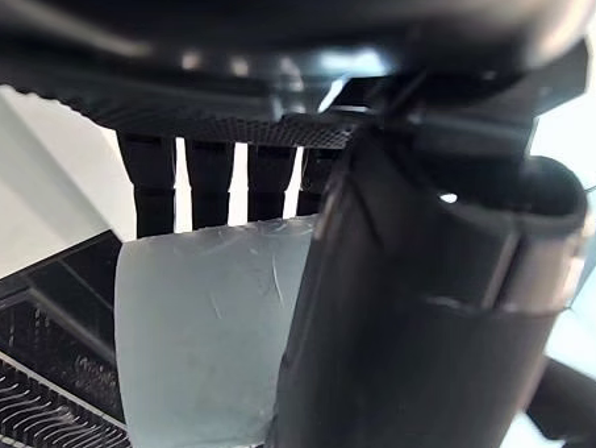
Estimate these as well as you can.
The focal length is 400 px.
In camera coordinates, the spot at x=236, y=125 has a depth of 3in.
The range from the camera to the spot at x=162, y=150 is 5in.
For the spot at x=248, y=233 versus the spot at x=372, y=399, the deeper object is the spot at x=248, y=233.
